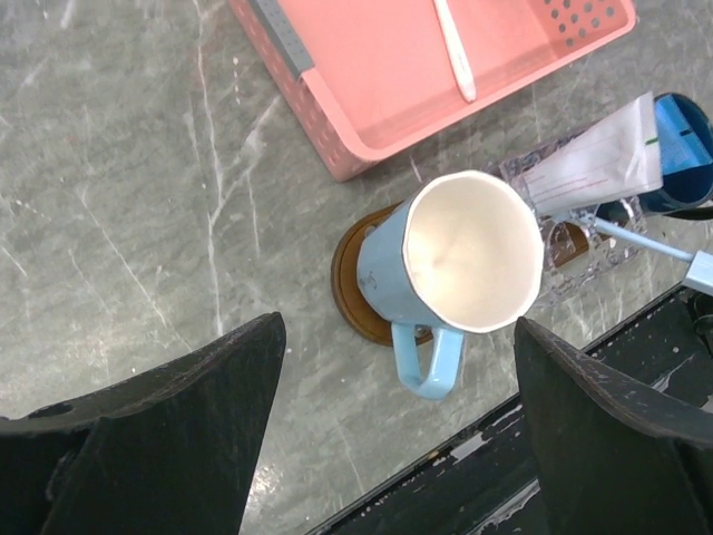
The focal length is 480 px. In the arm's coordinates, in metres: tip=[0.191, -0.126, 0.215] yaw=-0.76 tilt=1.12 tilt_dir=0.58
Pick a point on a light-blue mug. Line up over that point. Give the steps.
Light-blue mug: pixel (449, 262)
Where the gripper would land: (284, 342)
Offset right in the image ~ 0.096 m
Offset up in the image ~ 0.054 m
Image right, in the arm's axes = (cos(yaw), sin(yaw)) = (cos(-0.76), sin(-0.76)) = (0.725, -0.689)
Image up, in the arm's axes = (-sin(yaw), cos(yaw)) = (0.689, 0.725)
Move = offset right * image right + offset up * image up = 0.096 * (0.725, -0.689) + 0.054 * (0.689, 0.725) = (0.107, -0.027) m
New position = tip + move = (0.191, -0.126) + (0.107, -0.027) = (0.298, -0.153) m
Distance to move = sqrt(0.107**2 + (-0.027)**2) = 0.110 m
Lined up already (within 0.02 m)? 0.110 >= 0.02, so no
